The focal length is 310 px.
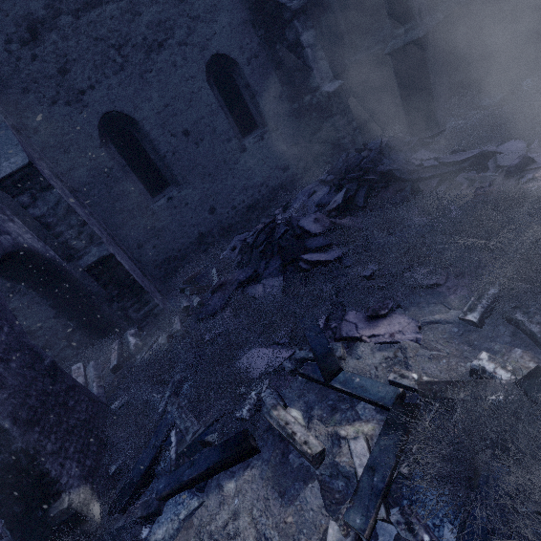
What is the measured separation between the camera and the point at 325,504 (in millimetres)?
2617

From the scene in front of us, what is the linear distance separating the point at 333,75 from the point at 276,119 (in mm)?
2092

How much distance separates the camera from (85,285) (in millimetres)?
7096

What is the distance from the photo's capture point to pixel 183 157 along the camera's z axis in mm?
7744

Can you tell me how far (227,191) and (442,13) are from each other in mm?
6050

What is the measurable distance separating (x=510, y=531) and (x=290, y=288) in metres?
3.49

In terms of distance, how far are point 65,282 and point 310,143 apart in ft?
23.9

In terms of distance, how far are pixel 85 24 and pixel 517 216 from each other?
842 centimetres

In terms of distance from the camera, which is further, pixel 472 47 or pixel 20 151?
pixel 472 47

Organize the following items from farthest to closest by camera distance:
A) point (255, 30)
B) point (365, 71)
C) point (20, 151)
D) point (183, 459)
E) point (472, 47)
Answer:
point (365, 71)
point (255, 30)
point (472, 47)
point (20, 151)
point (183, 459)

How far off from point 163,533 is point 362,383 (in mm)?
2587

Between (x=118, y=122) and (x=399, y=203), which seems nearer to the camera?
(x=399, y=203)

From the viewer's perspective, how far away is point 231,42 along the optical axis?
7.60 m

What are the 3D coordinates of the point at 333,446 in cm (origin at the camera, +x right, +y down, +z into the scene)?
(62, 176, 297)

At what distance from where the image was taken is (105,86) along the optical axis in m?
6.72

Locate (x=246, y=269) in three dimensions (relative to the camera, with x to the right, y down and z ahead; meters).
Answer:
(-0.49, -0.01, 6.06)

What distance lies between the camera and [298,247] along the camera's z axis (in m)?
5.65

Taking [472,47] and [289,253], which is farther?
[472,47]

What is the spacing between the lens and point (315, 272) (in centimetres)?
521

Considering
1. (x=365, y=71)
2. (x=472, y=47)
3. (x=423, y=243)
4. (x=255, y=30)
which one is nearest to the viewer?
(x=423, y=243)

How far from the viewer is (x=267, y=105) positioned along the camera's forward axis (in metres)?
8.33

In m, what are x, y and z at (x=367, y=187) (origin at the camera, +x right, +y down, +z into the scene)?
(1.83, -1.55, 5.88)

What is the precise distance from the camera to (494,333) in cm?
309
